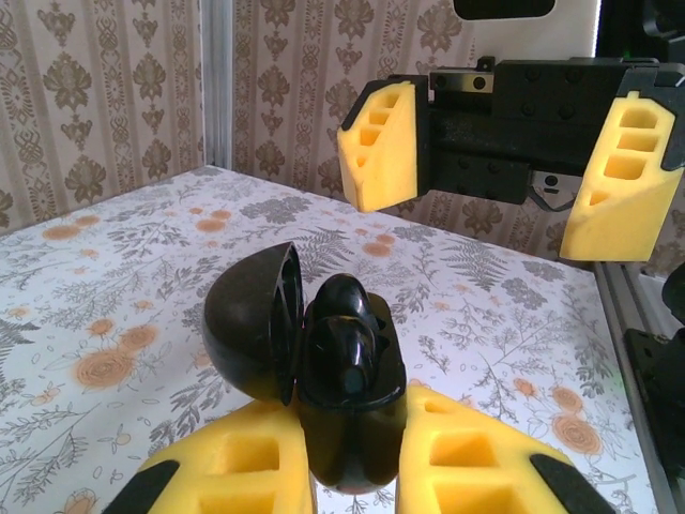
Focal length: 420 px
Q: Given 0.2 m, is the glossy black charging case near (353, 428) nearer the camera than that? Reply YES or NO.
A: YES
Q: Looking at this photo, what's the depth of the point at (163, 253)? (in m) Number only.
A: 0.513
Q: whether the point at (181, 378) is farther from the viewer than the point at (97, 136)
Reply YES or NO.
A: NO
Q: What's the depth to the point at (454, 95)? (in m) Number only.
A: 0.212
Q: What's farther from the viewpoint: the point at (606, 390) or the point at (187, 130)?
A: point at (187, 130)
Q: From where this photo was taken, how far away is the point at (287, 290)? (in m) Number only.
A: 0.091
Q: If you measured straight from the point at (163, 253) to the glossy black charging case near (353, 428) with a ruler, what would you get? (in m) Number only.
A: 0.501
